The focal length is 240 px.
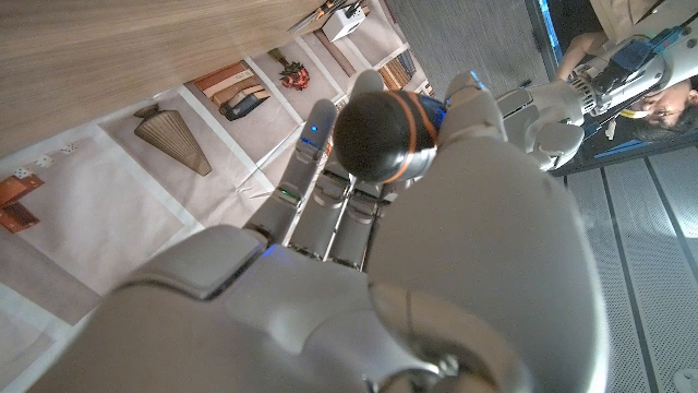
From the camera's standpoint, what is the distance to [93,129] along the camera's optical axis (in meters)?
0.368

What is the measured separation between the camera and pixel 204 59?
440 mm

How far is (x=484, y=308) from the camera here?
0.046 meters

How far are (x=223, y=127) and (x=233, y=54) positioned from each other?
0.465ft

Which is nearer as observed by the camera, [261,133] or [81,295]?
[81,295]

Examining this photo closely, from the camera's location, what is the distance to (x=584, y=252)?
49 millimetres

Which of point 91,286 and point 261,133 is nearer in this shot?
point 91,286

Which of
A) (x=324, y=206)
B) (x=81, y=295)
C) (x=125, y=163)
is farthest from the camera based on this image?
(x=125, y=163)

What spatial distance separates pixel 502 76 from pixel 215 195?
1.931m

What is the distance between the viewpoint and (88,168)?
35.9 centimetres

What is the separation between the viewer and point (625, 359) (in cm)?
103.2

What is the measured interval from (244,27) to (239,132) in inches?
6.97

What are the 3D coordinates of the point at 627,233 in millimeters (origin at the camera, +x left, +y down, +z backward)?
(-1524, 145, -1349)

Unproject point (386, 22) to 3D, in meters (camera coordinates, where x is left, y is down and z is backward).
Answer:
(-0.125, -0.638, -0.918)

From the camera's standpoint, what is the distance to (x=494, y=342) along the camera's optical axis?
0.044 meters

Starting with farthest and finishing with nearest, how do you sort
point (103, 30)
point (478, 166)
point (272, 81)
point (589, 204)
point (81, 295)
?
point (589, 204), point (272, 81), point (81, 295), point (103, 30), point (478, 166)

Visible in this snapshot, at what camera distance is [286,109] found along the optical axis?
1.940 ft

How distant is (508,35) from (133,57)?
1940 mm

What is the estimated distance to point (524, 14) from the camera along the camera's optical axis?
1.463 metres

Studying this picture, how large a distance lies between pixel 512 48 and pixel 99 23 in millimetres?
1993

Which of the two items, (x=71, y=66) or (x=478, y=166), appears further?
(x=71, y=66)

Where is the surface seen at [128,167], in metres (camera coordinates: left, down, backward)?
(0.360, -0.055, -0.387)

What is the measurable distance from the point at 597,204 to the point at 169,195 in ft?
7.224
